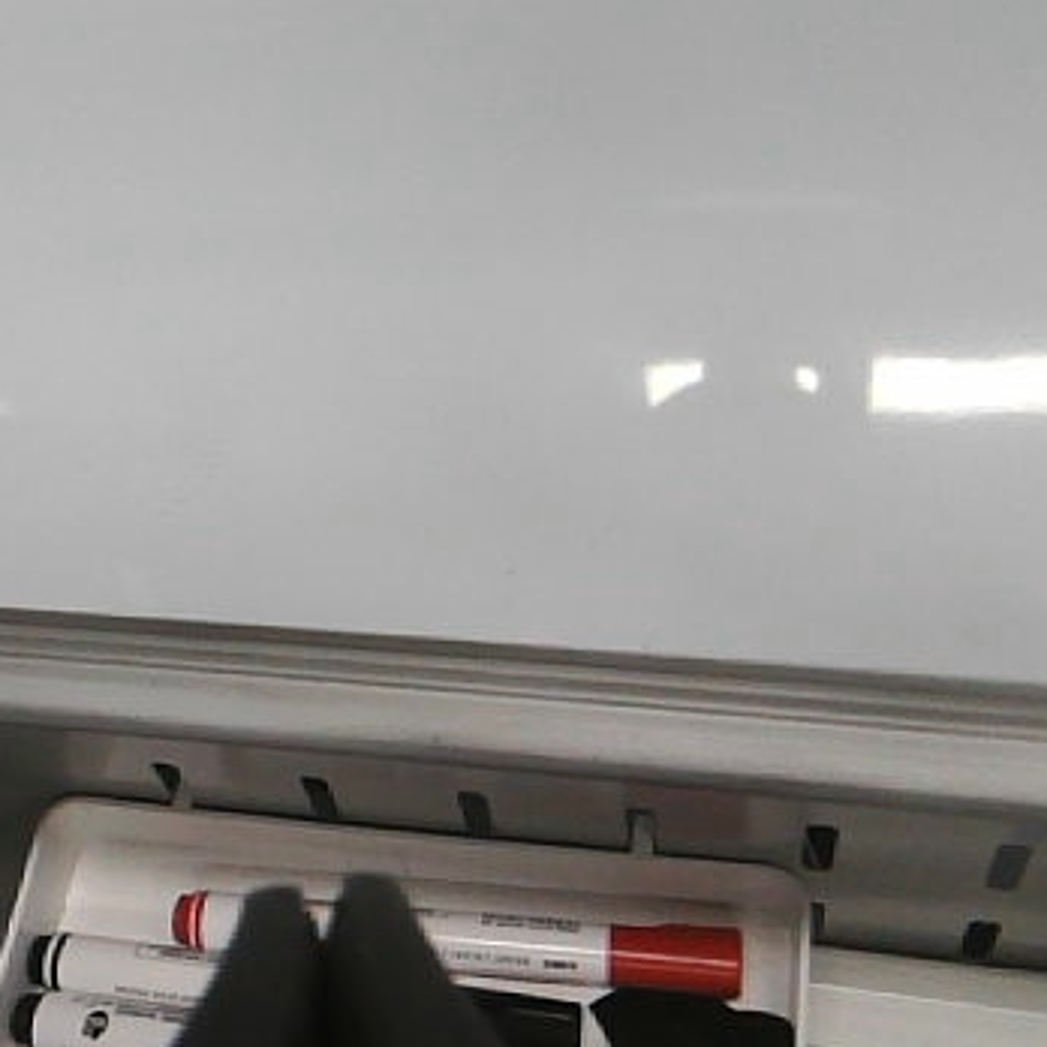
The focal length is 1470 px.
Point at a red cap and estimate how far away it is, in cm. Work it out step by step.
Location: (672, 955)
Endpoints: (608, 955), (740, 963)
Span in pixels = √((740 - 608)² + (963 - 955)²) = 132 px
Real span ≈ 3.0 cm
Distance from the camera = focal length × real span / span in pixels = 1470 × 3.0 / 132 = 33.4 cm
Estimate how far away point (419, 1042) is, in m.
0.088
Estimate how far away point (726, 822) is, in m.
0.337
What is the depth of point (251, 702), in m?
0.242
